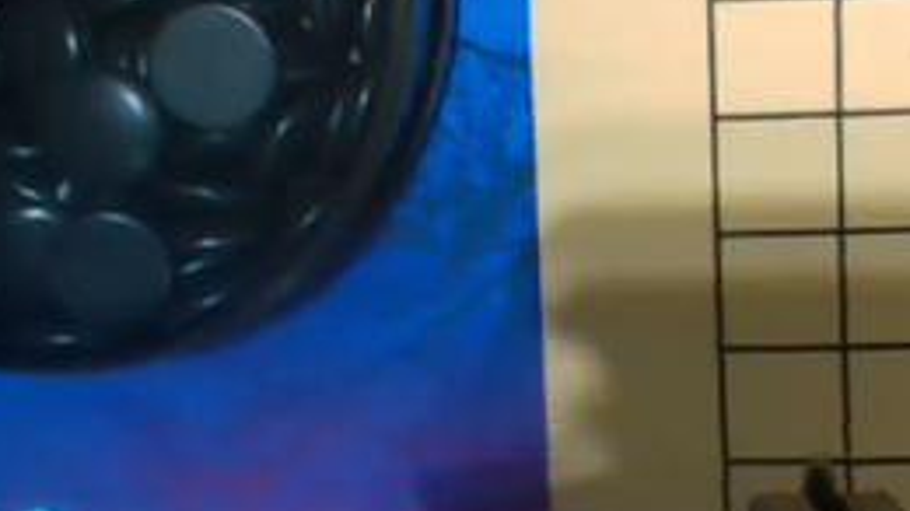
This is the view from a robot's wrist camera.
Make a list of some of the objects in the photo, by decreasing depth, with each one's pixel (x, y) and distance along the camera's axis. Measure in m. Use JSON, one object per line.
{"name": "black go stone", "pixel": [106, 271], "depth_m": 0.268}
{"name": "black go stone", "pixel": [103, 134], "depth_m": 0.266}
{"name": "black go stone", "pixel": [208, 64], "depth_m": 0.259}

